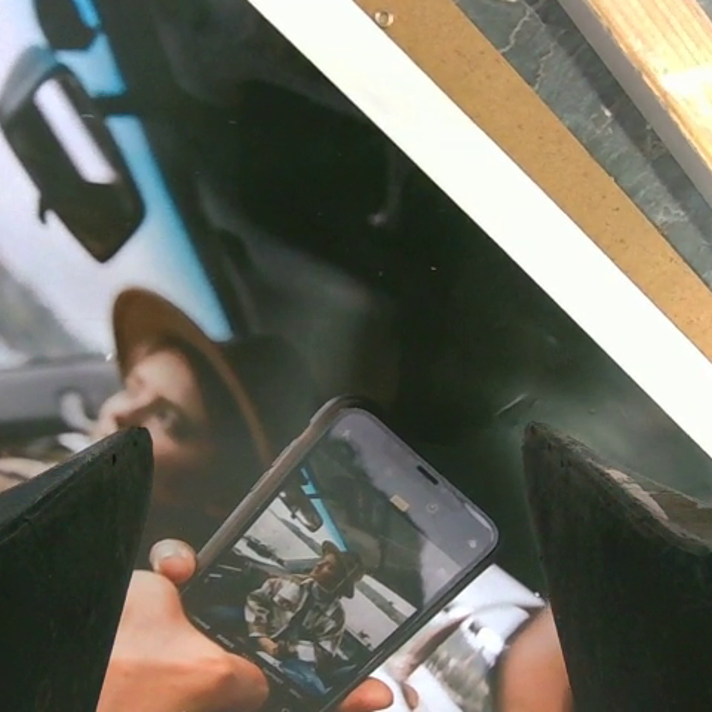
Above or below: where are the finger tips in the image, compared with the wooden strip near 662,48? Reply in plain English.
The finger tips appear below the wooden strip near 662,48 in the image.
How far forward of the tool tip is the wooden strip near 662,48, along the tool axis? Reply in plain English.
In the pointing direction, the distance still to close between the jaws and the wooden strip near 662,48 is 5.1 centimetres.
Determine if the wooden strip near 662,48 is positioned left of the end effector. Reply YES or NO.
NO
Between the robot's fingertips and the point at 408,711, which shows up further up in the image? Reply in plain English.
In the image, the robot's fingertips appear further up.
